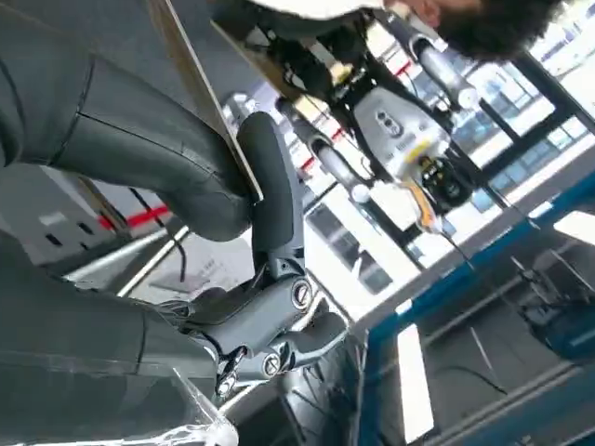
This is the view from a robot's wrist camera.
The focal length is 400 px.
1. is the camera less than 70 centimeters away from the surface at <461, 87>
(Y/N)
N.
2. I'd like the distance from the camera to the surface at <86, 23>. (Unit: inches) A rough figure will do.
Its depth is about 64 inches.
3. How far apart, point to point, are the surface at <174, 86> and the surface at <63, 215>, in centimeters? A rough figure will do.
Straight line: 170 centimeters.
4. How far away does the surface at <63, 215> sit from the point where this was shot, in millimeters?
The surface at <63, 215> sits about 1048 millimeters away.
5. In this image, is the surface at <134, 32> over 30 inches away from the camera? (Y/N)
Y.
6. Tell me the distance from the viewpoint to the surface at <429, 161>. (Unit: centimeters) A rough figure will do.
Maybe 185 centimeters.
